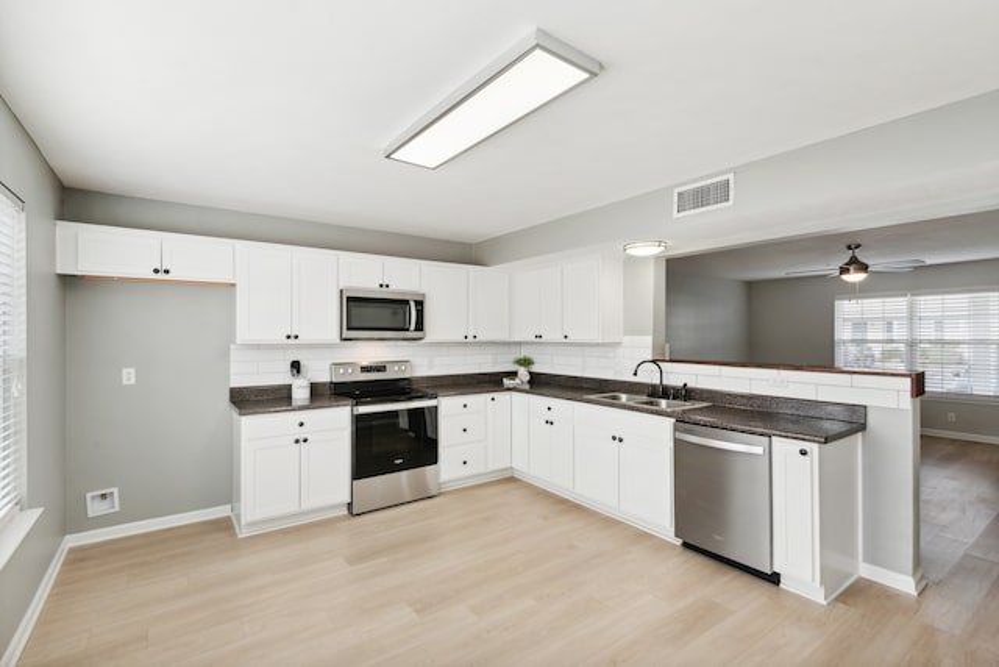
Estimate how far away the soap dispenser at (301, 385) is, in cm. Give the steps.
Edges: (299, 360), (301, 405)
Real span ≈ 35.8 cm
Apparent span = √((301 − 299)² + (405 − 360)²) = 45 px
Focal length ≈ 480 px
Depth = focal length × real span / apparent span = 480 × 35.8 / 45 = 381.9 cm
